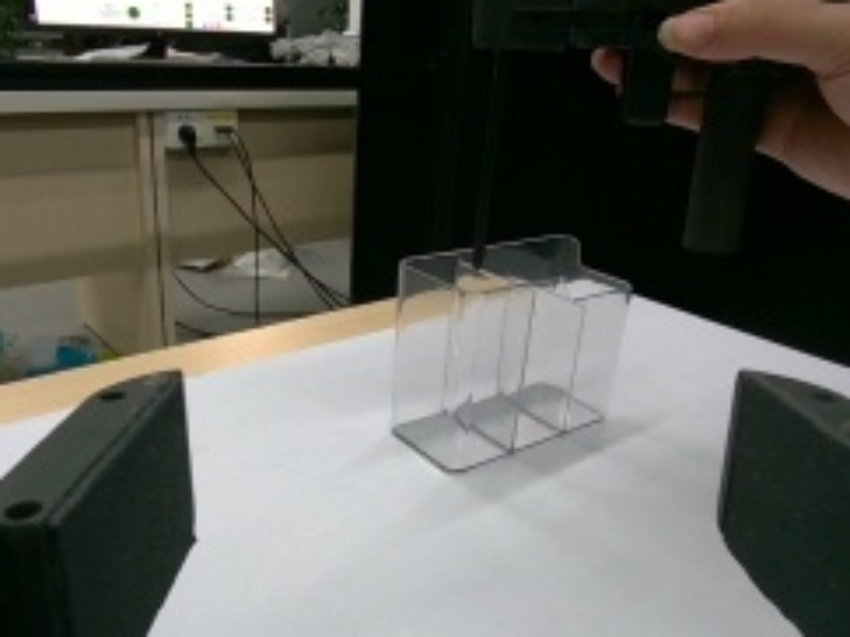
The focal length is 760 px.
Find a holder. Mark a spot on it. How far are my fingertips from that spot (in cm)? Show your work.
Where the fingertips would meet: at (462, 415), depth ~ 11.4 cm
Holder: at (508, 351), depth ~ 38.9 cm
Ahead = object depth - fingertip depth = 38.9 - 11.4 = 27.5 cm
Right of the fingertips ~ 4.7 cm
Down from the fingertips ~ -1.4 cm
Straight-line distance = sqrt(ahead**2 + right**2 + down**2) = sqrt(27.5**2 + 4.7**2 + (-1.4)**2) = 27.9 cm
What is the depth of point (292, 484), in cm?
38.4
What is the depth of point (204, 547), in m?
0.334
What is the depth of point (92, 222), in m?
1.597
